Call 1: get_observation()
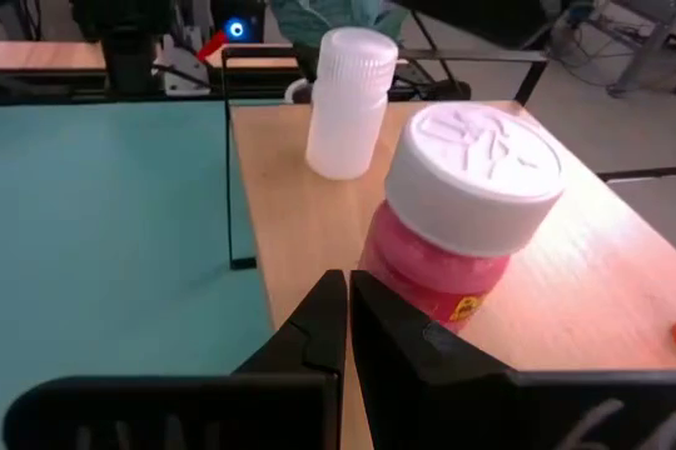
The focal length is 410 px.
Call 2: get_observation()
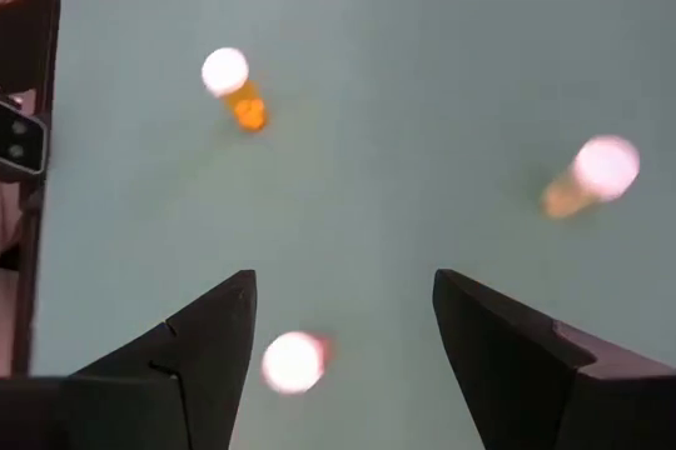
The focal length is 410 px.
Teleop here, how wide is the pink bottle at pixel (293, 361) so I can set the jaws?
30 millimetres
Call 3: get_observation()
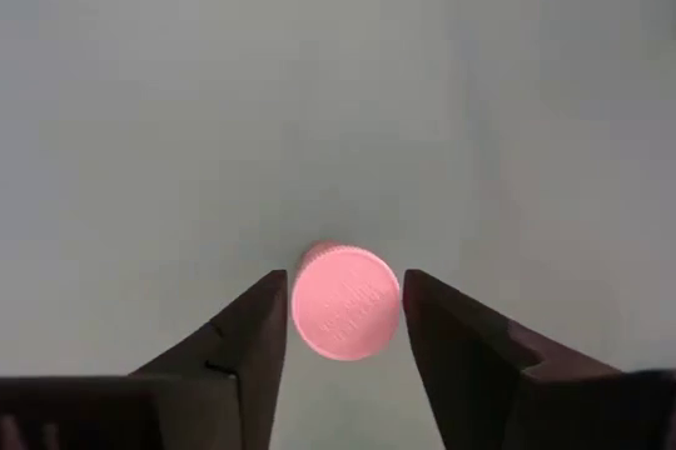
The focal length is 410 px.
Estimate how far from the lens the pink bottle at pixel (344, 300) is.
95 millimetres
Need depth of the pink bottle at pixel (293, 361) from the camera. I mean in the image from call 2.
190 millimetres
